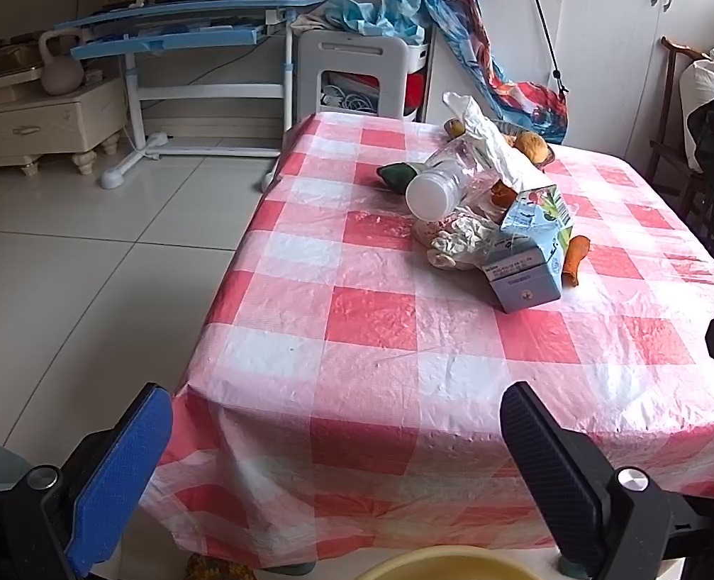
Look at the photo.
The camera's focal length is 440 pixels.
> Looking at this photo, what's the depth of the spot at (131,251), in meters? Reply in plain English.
The distance between the lens and the spot at (131,251) is 1.023 m.
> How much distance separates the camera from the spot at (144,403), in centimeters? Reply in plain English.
From where the picture was taken, the spot at (144,403) is about 9.4 cm away.
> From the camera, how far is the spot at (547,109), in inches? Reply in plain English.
Measured from the camera, the spot at (547,109) is 48.3 in away.
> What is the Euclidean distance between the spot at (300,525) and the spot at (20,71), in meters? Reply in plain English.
Measured point to point, the spot at (300,525) and the spot at (20,71) are 1.709 m apart.
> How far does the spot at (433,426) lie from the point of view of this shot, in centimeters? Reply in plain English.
From the lens, the spot at (433,426) is about 22.0 cm away.
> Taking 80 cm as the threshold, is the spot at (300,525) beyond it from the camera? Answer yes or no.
No.
